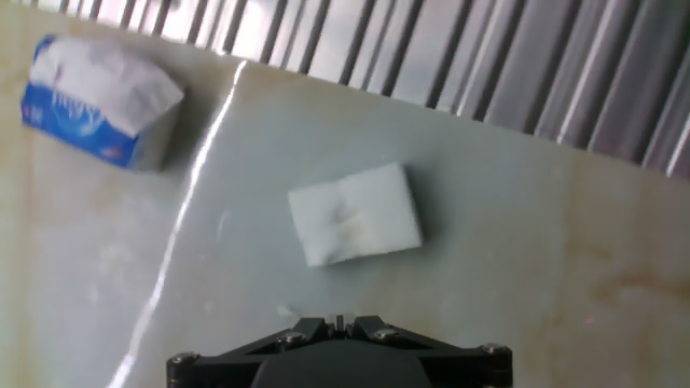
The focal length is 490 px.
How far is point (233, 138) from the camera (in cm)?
45.6
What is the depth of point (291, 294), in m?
0.44
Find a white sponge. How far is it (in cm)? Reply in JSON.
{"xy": [353, 211], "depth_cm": 39.8}
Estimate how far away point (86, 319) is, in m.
0.50
